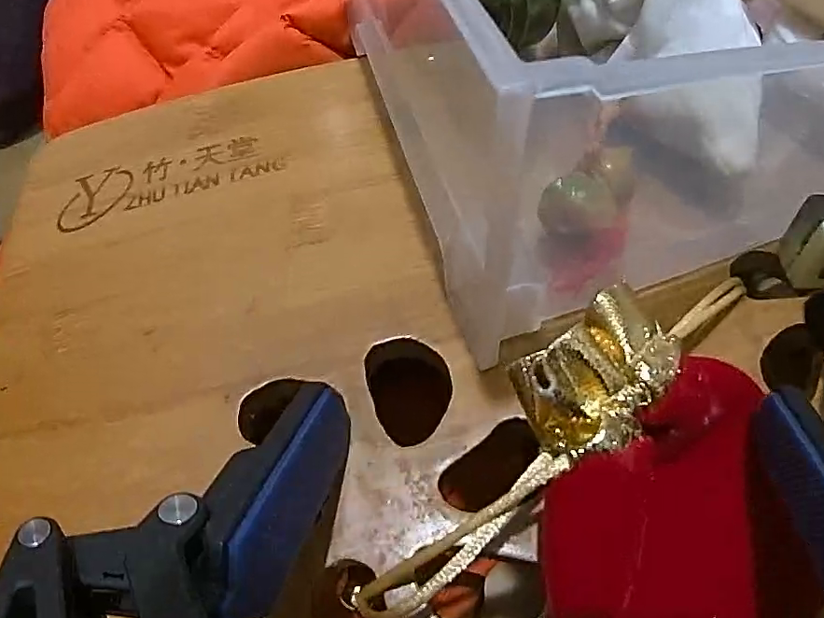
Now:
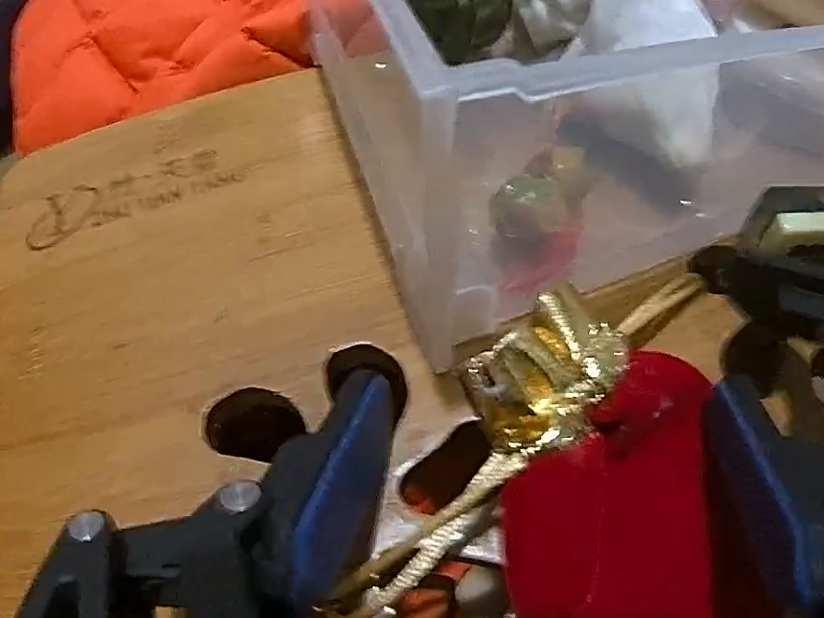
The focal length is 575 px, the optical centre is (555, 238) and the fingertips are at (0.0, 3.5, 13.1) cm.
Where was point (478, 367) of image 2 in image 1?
[530, 365]
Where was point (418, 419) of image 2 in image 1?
[460, 415]
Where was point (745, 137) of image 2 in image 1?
[786, 145]
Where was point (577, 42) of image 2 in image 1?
[626, 43]
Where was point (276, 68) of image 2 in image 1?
[316, 57]
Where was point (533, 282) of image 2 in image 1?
[580, 280]
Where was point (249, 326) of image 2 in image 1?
[284, 315]
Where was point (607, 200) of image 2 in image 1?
[651, 201]
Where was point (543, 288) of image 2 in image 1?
[595, 288]
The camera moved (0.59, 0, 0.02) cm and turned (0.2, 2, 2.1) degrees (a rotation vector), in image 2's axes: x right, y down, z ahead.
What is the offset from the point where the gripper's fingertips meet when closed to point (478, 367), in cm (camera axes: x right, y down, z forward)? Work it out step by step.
In image 1: (530, 365)
Lens distortion: small
Without the rotation = (530, 365) rotated by (-0.2, -2, -2.1) degrees = (515, 369)
Shift in x = 515 - 478 = 37 px
Pixels from centre = 515 - 555 = -40 px
Depth = (focal length * move right - pixels from centre * move ahead) / shift = (575 * 0.59 - (-40) * 0.02) / 37 = (339.25 - (-0.8)) / 37 = 340.05 / 37 = 9.2 cm
Right of the camera = (x - centre x) * depth / focal length = (478 - 555) * 9.2 / 575 = -1.2 cm
Down from the camera = (y - centre y) * depth / focal length = (367 - 238) * 9.2 / 575 = 2.1 cm
Offset = (right, down, depth) - fingertips = (-1.2, 2.1, 9.2) - (0.0, 3.5, 13.1) = (-1.2, -1.4, -3.9) cm
Would the fingertips close on that exact spot? no
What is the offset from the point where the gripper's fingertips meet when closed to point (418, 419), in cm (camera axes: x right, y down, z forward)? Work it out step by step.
In image 1: (460, 415)
Lens distortion: too large to triangulate
Depth ~ 12.0 cm
Right of the camera ~ -3.0 cm
Down from the camera ~ 4.0 cm
Offset = (right, down, depth) - fingertips = (-3.0, 4.0, 12.0) - (0.0, 3.5, 13.1) = (-3.0, 0.5, -1.1) cm
Would the fingertips close on that exact spot? maybe
